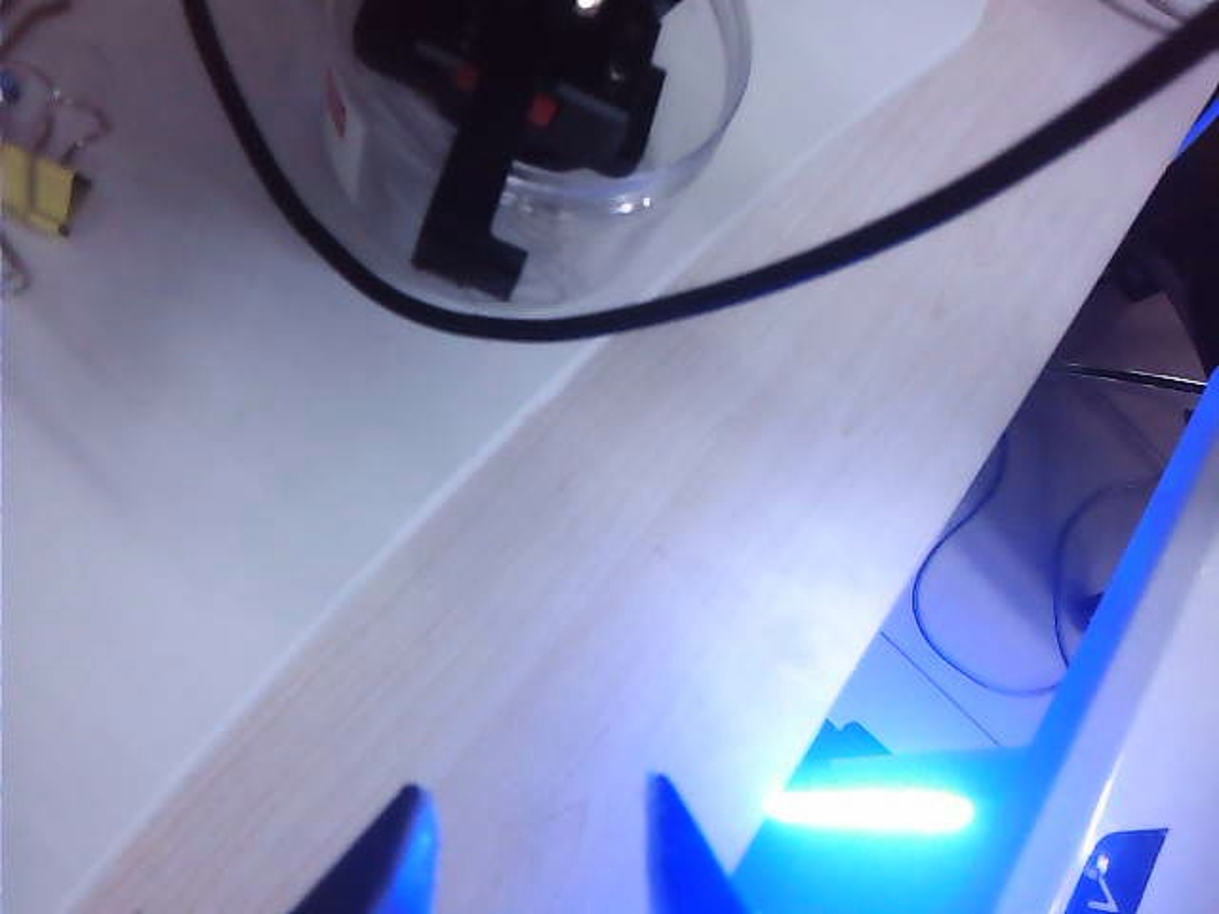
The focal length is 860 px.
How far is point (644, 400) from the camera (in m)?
0.324
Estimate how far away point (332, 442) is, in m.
0.223
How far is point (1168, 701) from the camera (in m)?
0.357
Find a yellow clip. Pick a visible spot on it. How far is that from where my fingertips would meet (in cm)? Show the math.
Where the fingertips would meet: at (541, 805), depth: about 9.5 cm
Yellow clip: at (44, 191), depth: about 20.5 cm
Ahead = object depth - fingertip depth = 20.5 - 9.5 = 11.0 cm
Right of the fingertips: about -12.8 cm
Down from the fingertips: about -10.1 cm
Distance = sqrt(ahead^2 + right^2 + down^2) = sqrt(11.0^2 + (-12.8)^2 + (-10.1)^2) = 19.7 cm
